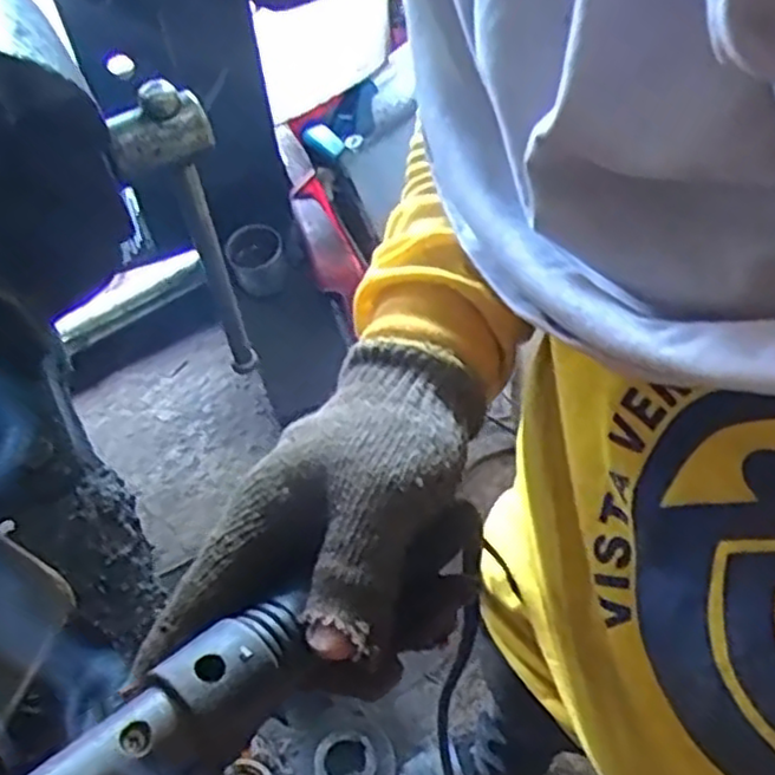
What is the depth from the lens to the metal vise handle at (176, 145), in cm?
49.4
